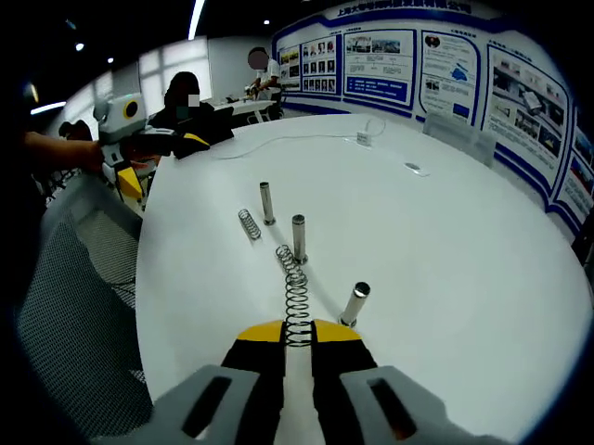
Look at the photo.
Q1. Ranking point [361, 94] and point [291, 296] by distance from the camera, which comes out farther?
1) point [291, 296] 2) point [361, 94]
A1. 2)

Q2. How far does point [277, 145] lie from the point of view of this shot?
1) 51.8cm 2) 11.2cm 3) 24.1cm
A2. 1)

Q3. Find the distance between point [390, 201] and point [361, 94].
1) 175.3cm 2) 266.8cm
A3. 2)

Q4. Tell me the distance from the camera to point [390, 201].
1) 29.6cm 2) 46.2cm
A4. 1)

Q5. I'd like the distance from the camera to point [315, 251].
1) 13.9cm 2) 22.2cm
A5. 2)

Q6. When you look at this picture and think about how far things are from the camera, which would you say is nearer, point [284, 61] or point [316, 202]?
1) point [284, 61] 2) point [316, 202]
A6. 2)

